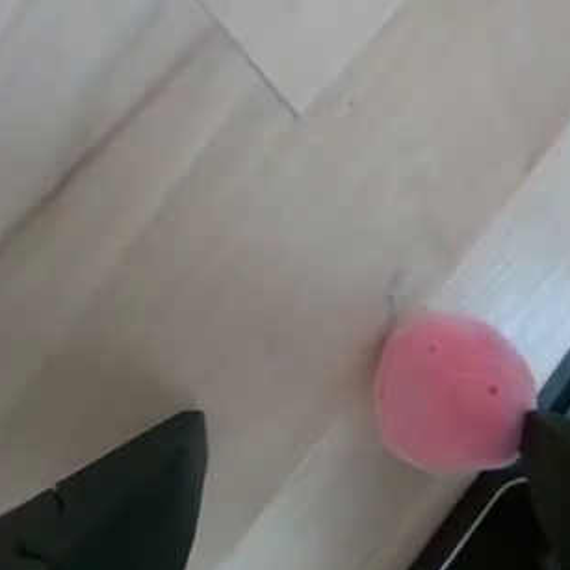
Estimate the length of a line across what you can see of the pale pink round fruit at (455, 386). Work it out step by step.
Physical span ≈ 3.1 cm
Endpoints: (427, 471), (478, 319)
Span in the image = √((478 − 427)² + (471 − 319)²) = 160 px
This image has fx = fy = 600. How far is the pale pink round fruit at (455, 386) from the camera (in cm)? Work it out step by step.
Depth = focal length × physical span ÷ span in the image = 600 × 3.1 ÷ 160 = 11.6 cm
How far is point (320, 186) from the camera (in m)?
0.11
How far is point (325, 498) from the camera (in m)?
0.13
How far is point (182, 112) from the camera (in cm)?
9.8
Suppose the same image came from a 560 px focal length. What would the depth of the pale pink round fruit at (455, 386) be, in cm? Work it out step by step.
Depth = focal length × physical span ÷ span in the image = 560 × 3.1 ÷ 160 = 10.8 cm
